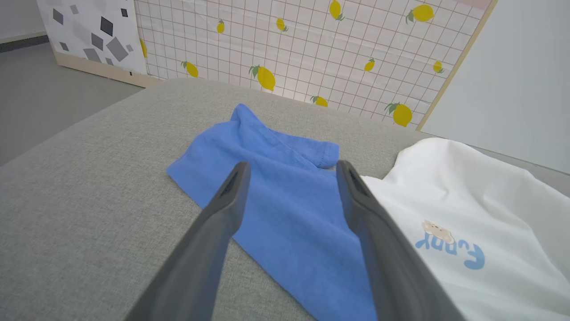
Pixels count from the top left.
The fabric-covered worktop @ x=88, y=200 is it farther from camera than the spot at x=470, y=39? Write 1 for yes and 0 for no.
0
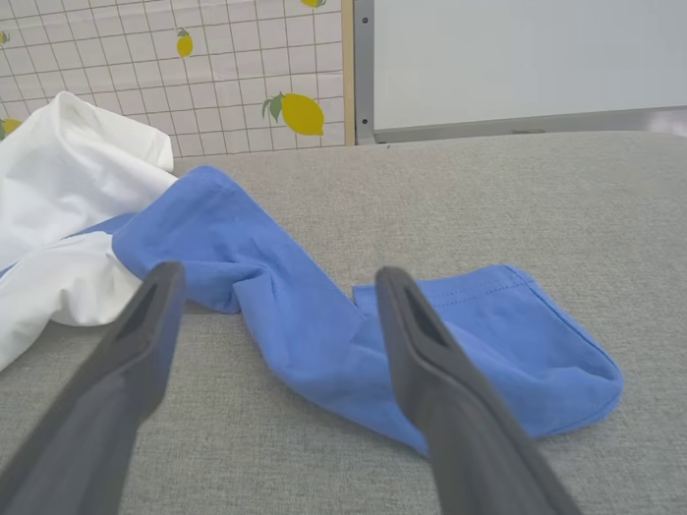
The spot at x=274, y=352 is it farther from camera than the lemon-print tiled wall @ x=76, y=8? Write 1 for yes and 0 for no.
0
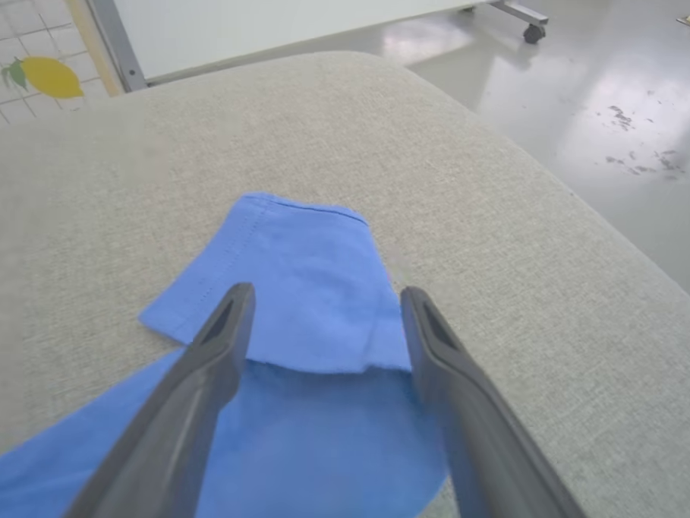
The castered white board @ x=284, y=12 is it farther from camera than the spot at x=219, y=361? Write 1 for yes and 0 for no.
1
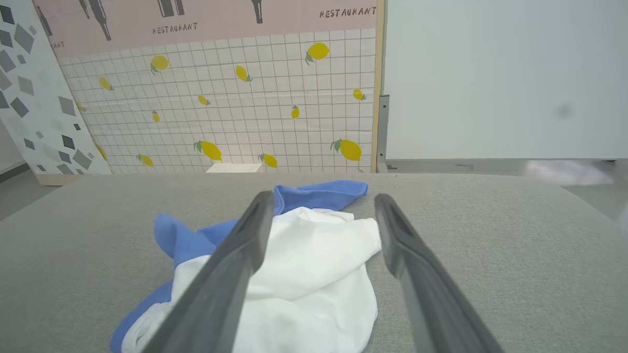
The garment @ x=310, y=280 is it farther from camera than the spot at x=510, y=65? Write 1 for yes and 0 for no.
0
